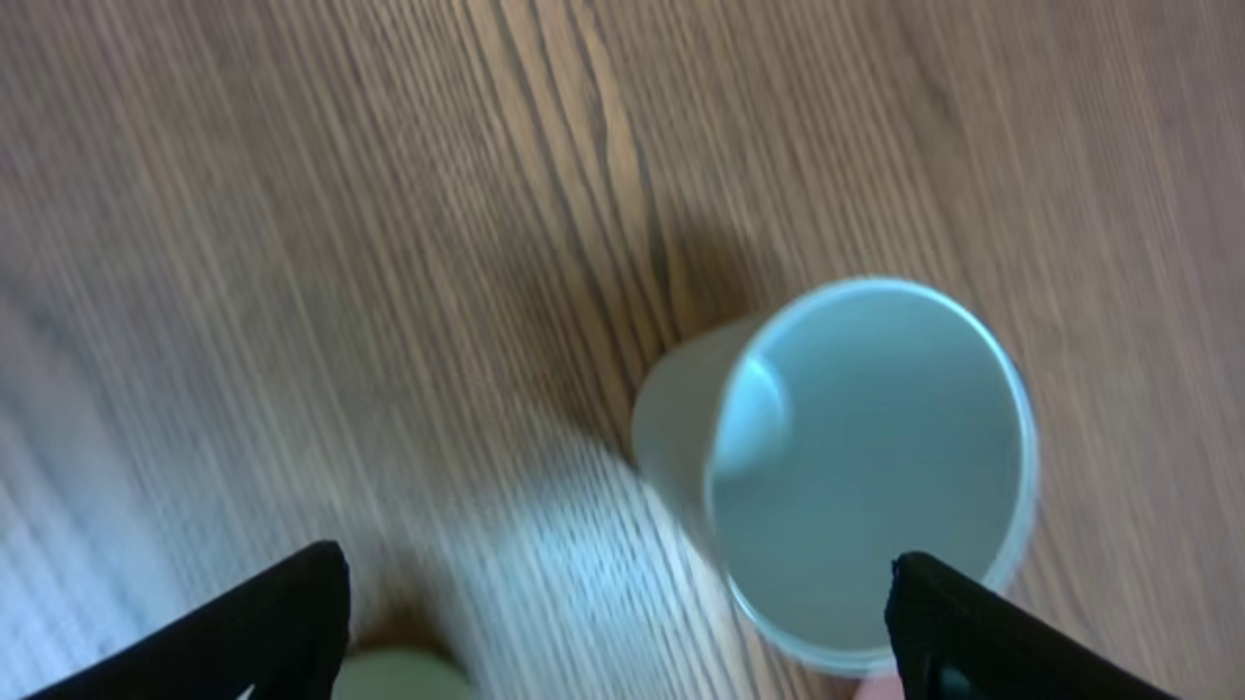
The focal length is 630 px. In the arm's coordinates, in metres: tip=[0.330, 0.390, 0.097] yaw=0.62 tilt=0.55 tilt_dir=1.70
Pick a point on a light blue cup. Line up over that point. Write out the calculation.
Light blue cup: at (837, 436)
Where the gripper would land: (531, 469)
Gap right in the image ≈ 0.085 m
Gap up in the image ≈ 0.012 m
Image right, in the arm's axes = (cos(yaw), sin(yaw)) = (cos(0.62), sin(0.62)) = (0.814, 0.581)
Image up, in the arm's axes = (-sin(yaw), cos(yaw)) = (-0.581, 0.814)
Move = gap right × image right + gap up × image up = 0.085 × (0.814, 0.581) + 0.012 × (-0.581, 0.814) = (0.062, 0.059) m
Goal = tip + move = (0.330, 0.390) + (0.062, 0.059) = (0.392, 0.449) m
Length of the move = √(0.062² + 0.059²) = 0.086 m
Already lined up (within 0.02 m)? 0.086 ≥ 0.02, so no
